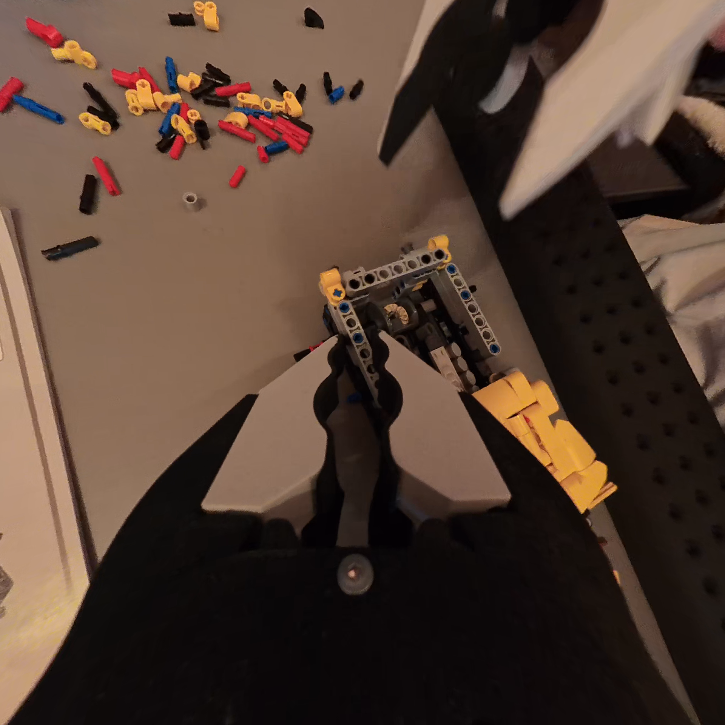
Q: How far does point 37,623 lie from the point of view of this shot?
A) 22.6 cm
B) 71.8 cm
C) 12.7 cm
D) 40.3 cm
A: C
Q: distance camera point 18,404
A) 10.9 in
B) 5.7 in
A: B
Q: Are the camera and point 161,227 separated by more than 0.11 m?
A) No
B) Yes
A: B
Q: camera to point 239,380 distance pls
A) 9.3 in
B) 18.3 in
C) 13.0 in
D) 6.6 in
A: D
